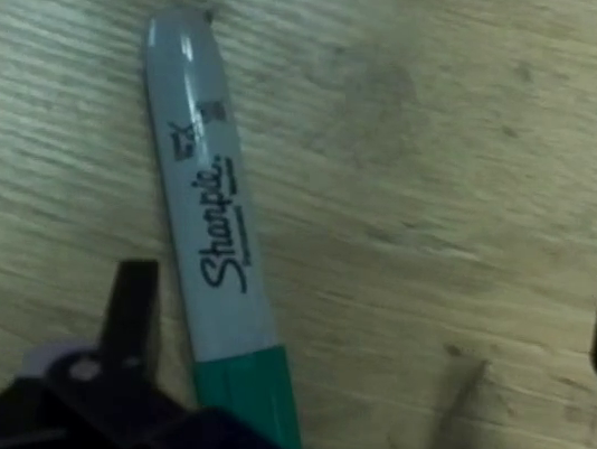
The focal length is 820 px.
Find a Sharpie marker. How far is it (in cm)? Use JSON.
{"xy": [239, 355], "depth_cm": 19.4}
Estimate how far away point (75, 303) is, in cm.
20.3
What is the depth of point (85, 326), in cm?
20.3
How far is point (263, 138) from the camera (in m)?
0.214
